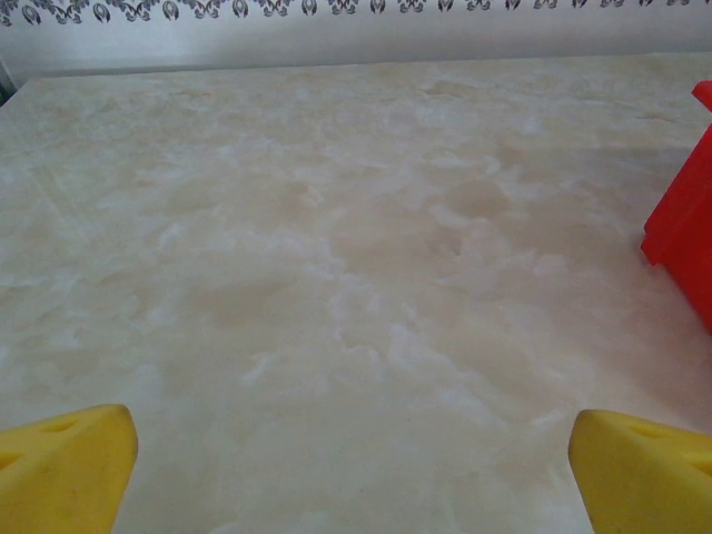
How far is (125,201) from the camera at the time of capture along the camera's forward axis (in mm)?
265

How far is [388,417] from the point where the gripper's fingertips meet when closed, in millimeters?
82

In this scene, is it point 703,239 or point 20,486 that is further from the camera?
point 703,239

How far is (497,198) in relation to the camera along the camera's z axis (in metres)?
0.26

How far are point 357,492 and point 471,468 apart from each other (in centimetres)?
4.2

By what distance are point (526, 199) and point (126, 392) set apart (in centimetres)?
23.3

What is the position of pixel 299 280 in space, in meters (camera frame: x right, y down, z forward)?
(-0.024, 0.005, 0.220)

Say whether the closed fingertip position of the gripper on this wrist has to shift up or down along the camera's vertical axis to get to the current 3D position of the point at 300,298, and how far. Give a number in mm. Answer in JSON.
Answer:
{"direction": "up", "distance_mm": 21}

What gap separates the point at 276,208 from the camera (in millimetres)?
258

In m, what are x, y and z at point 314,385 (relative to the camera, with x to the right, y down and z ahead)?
(-0.014, 0.047, 0.181)

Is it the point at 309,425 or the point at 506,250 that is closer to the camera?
the point at 309,425

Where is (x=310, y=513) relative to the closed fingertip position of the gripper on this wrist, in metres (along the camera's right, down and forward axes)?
(-0.014, 0.048, 0.054)

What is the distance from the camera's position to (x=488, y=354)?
0.621 feet

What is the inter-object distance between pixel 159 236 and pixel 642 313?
250 millimetres

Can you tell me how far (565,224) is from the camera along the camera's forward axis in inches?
9.63

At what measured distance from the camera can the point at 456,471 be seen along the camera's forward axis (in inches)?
6.17

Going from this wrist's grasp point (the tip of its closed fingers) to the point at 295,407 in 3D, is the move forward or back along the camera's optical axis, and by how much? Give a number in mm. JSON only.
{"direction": "forward", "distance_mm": 81}

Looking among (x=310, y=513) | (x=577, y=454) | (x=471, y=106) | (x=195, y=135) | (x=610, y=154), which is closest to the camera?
(x=577, y=454)

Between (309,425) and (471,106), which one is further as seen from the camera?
(471,106)

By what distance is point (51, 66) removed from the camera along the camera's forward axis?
40.2cm

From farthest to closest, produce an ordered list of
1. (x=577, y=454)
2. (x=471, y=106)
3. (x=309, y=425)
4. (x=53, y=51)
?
1. (x=53, y=51)
2. (x=471, y=106)
3. (x=309, y=425)
4. (x=577, y=454)

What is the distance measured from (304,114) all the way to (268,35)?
0.379 feet

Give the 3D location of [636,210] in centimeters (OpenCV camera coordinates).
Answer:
(16.7, -3.5, 25.2)

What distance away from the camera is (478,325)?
19.9 cm

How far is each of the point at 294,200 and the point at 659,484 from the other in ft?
0.73

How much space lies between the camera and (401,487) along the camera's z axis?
153 millimetres

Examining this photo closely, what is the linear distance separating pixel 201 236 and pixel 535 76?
1.019 ft
